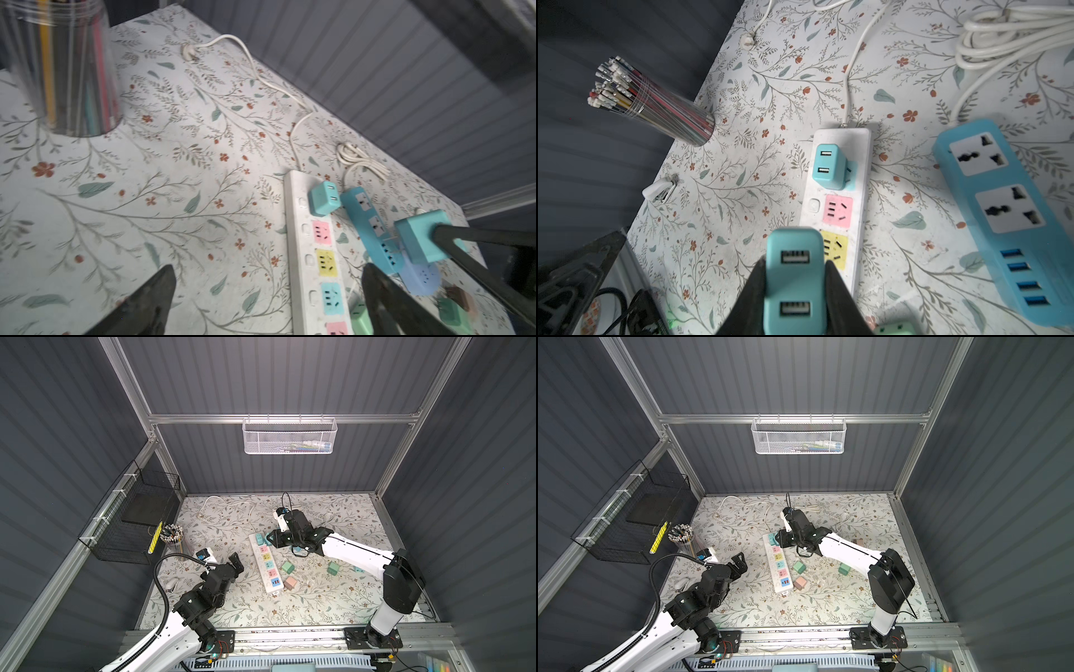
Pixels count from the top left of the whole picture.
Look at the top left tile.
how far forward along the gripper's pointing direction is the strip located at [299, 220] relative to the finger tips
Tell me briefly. Around 0.165 meters forward.
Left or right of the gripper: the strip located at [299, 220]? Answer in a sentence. For the strip located at [299, 220], it's right.
